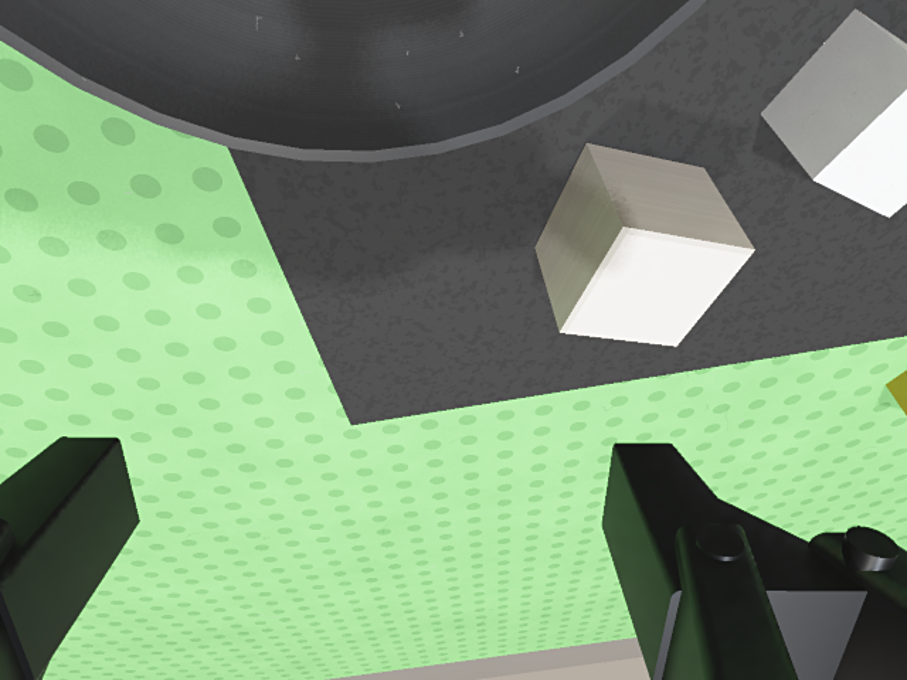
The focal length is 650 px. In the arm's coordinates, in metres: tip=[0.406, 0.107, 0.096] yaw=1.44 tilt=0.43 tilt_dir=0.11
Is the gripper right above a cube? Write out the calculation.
Cube: at (638, 247)
Going straight down, the gripper lands at: (358, 109)
Offset right in the picture ~ 0.072 m
Offset up in the picture ~ -0.038 m
Picture right, in the arm's axes = (cos(yaw), sin(yaw)) = (cos(1.44), sin(1.44)) = (0.130, 0.991)
Picture up, in the arm's axes = (-sin(yaw), cos(yaw)) = (-0.991, 0.130)
Move = offset right * picture right + offset up * picture up = 0.072 * (0.130, 0.991) + (-0.038) * (-0.991, 0.130) = (0.047, 0.066) m
Target = tip + move = (0.406, 0.107) + (0.047, 0.066) = (0.453, 0.173) m
Distance to move = sqrt(0.047**2 + 0.066**2) = 0.081 m
Lined up (within 0.02 m)? 0.081 >= 0.02, so no
